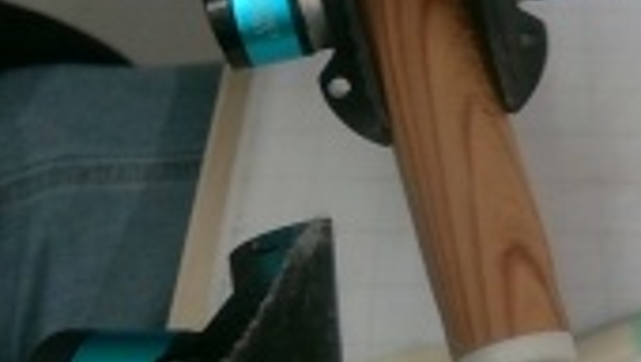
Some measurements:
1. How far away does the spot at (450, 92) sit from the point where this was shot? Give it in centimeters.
13.1
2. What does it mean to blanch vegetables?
Boil them briefly, then cool them quickly
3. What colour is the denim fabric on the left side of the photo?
The denim fabric is blue.
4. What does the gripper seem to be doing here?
It seems to be gripping or reaching around a wooden object, possibly a handle.
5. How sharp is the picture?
Rather blurry and low in detail
